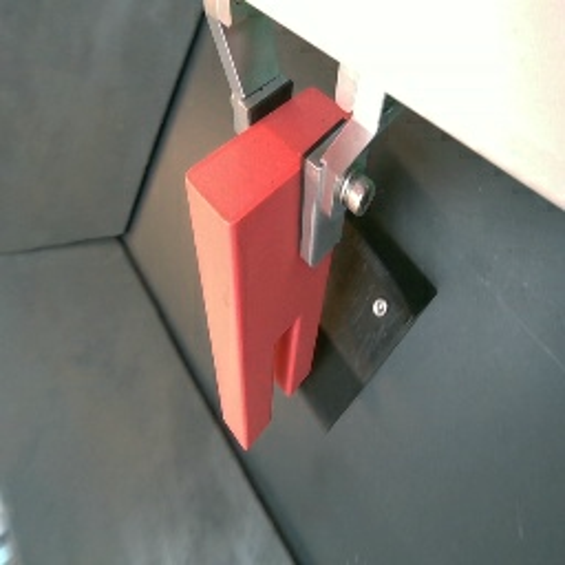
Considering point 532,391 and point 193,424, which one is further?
point 193,424

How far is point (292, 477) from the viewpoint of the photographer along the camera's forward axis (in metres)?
0.33

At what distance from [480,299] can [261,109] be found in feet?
0.59

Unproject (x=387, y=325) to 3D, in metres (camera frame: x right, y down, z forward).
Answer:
(0.082, 0.024, 0.255)

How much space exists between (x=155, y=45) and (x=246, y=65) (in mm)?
262

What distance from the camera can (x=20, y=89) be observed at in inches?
13.90

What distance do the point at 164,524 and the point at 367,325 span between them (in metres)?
0.24

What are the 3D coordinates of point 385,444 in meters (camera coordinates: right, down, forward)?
(0.086, 0.096, 0.271)

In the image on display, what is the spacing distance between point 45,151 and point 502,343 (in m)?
0.46

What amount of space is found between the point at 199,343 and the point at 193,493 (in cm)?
11.4

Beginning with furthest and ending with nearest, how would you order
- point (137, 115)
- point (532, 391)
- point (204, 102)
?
point (137, 115)
point (204, 102)
point (532, 391)

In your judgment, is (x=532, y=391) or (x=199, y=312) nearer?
(x=532, y=391)

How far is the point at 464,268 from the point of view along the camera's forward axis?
230mm

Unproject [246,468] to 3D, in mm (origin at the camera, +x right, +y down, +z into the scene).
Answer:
(-31, 145, 356)

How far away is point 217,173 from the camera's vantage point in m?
0.12

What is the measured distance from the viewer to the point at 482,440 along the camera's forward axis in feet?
0.76

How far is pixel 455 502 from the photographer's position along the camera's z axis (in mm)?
246

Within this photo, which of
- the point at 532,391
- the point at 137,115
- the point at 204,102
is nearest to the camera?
the point at 532,391

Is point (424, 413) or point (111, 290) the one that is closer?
point (424, 413)

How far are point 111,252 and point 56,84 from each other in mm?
150

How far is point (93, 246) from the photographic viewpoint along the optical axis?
1.434 ft

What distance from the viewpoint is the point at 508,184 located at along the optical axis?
0.697 feet

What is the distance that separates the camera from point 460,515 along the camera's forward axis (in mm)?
244
